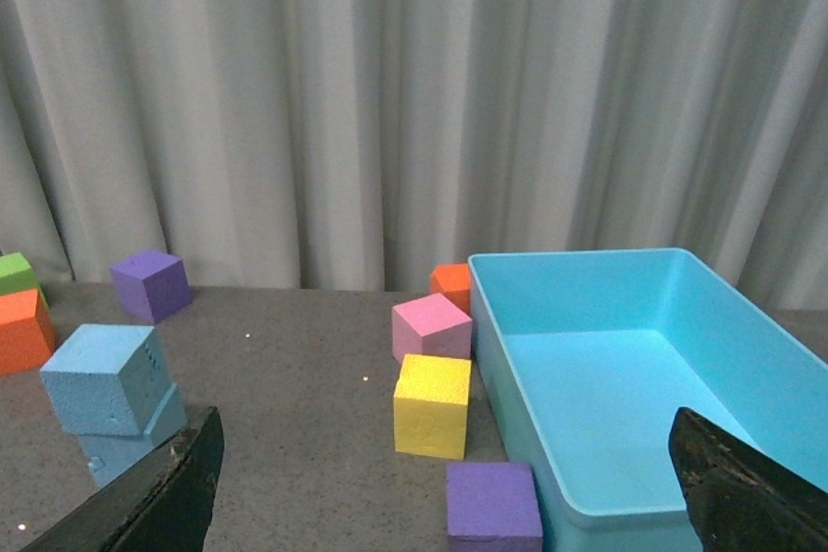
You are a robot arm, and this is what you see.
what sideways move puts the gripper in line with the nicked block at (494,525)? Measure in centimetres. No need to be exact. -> Right by 6 cm.
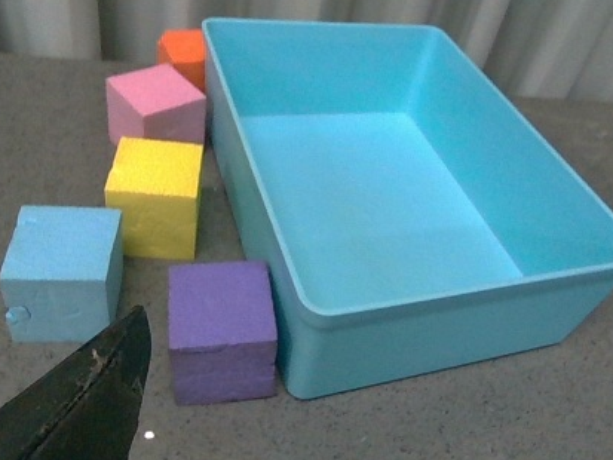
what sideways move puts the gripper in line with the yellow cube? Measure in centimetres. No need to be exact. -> Left by 13 cm.
